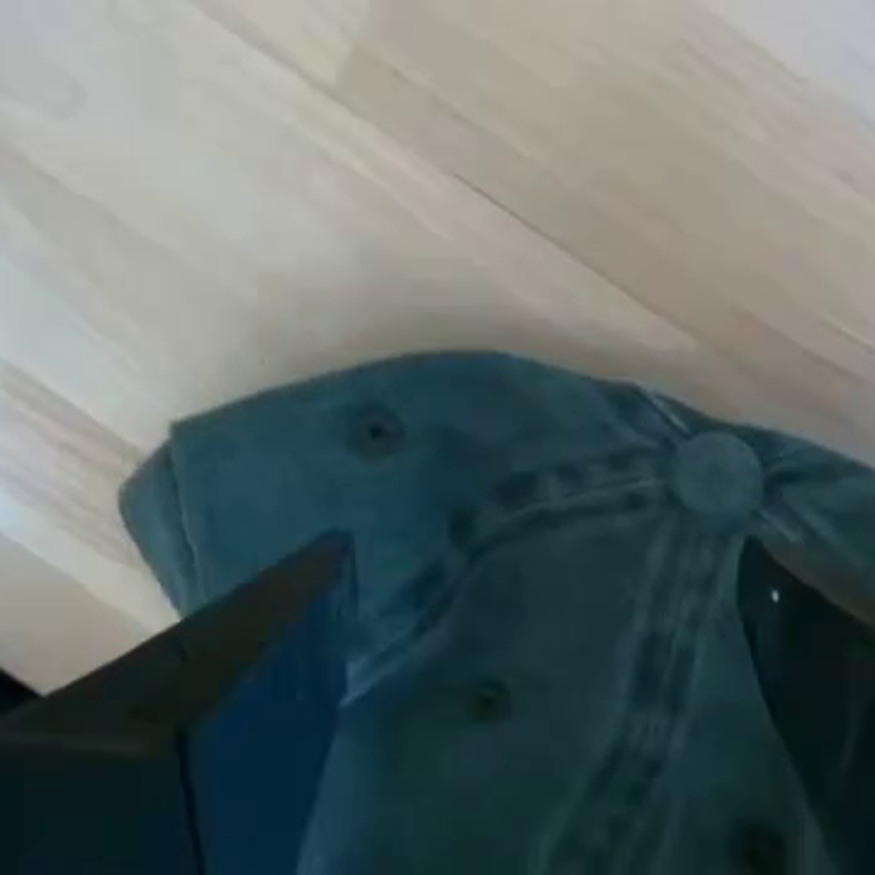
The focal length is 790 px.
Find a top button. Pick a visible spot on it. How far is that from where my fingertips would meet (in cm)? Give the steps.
Where the fingertips would meet: pixel (564, 571), depth ≈ 10.9 cm
Top button: pixel (715, 484), depth ≈ 14.2 cm
Forward = object depth - fingertip depth = 14.2 - 10.9 = 3.3 cm
Right of the fingertips ≈ 3.1 cm
Down from the fingertips ≈ -1.0 cm
Distance = sqrt(forward^2 + right^2 + down^2) = sqrt(3.3^2 + 3.1^2 + (-1.0)^2) = 4.6 cm
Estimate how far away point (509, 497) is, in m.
0.148
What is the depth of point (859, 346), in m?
0.146
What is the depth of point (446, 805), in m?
0.149
